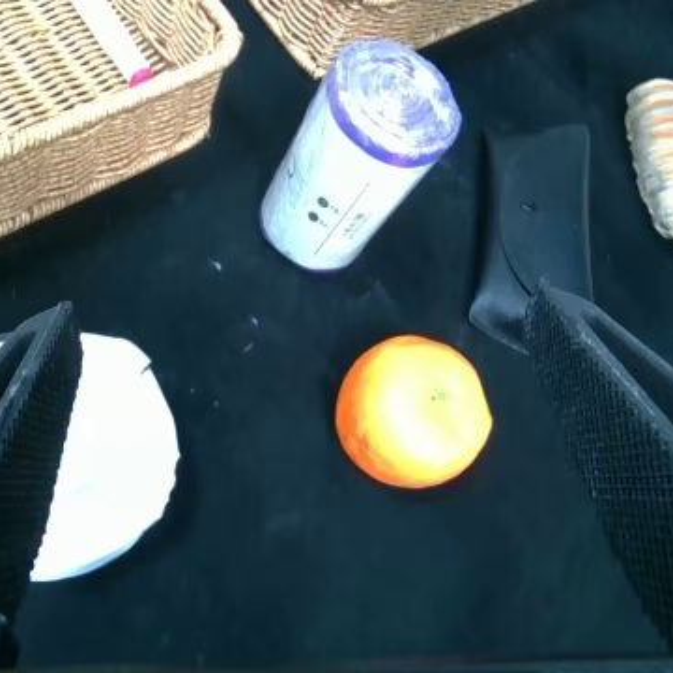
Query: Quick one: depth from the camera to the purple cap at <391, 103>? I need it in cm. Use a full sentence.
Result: The z-distance from the camera to the purple cap at <391, 103> is 25.9 centimeters.
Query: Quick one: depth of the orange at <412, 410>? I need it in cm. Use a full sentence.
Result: The z-distance from the camera to the orange at <412, 410> is 28.0 centimeters.
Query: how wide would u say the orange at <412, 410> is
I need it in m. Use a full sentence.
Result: To grasp the orange at <412, 410>, the gripper must open about 0.073 meters.
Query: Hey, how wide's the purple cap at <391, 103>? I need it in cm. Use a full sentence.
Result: The breadth of the purple cap at <391, 103> is about 6.2 centimeters.
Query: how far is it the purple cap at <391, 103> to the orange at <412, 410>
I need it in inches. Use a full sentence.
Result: Between the purple cap at <391, 103> and the orange at <412, 410>, the distance is 5.4 inches.
